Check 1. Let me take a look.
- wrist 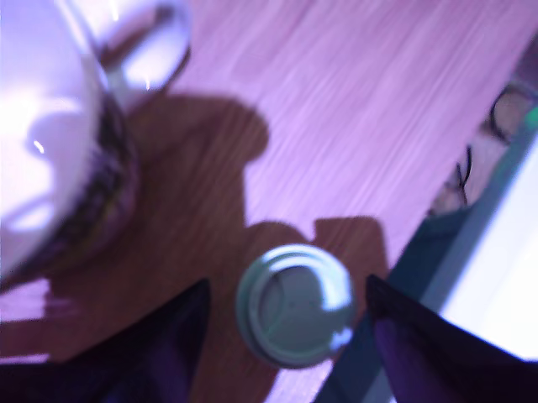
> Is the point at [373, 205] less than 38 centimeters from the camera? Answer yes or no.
yes
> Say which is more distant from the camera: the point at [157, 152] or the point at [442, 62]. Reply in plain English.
The point at [442, 62].
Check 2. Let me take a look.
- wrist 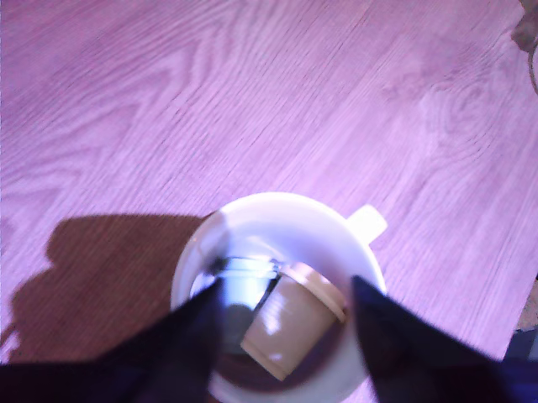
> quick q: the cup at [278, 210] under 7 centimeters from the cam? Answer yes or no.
no
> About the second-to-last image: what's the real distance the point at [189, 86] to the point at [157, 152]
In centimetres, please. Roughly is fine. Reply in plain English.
approx 3 centimeters
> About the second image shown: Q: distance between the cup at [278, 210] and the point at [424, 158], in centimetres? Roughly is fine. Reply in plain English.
It's about 16 centimeters.
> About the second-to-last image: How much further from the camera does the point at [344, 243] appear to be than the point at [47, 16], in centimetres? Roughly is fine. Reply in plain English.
It's 8 centimeters farther away.
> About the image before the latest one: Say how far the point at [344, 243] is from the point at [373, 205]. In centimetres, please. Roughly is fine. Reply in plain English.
Roughly 2 centimeters in a straight line.
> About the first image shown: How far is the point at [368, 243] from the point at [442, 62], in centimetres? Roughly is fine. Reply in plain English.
Around 9 centimeters, point to point.
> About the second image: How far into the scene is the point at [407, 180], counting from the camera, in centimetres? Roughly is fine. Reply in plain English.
It's about 26 centimeters away.
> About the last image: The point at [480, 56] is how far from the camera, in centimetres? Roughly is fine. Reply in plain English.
That's 32 centimeters.
